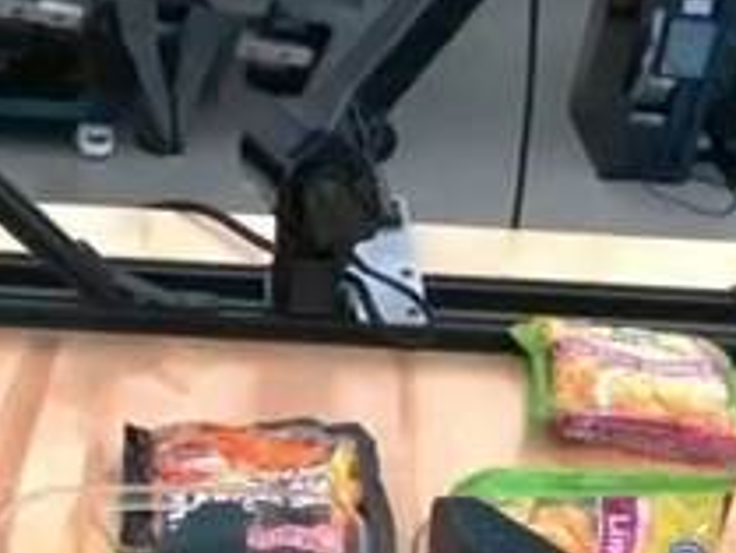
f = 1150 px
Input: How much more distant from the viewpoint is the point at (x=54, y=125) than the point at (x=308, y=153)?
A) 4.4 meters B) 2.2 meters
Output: B)
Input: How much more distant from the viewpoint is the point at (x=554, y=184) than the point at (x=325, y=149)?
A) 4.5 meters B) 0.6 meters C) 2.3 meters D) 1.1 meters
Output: C)
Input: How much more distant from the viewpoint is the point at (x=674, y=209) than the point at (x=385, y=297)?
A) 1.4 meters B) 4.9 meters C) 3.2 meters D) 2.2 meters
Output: D)
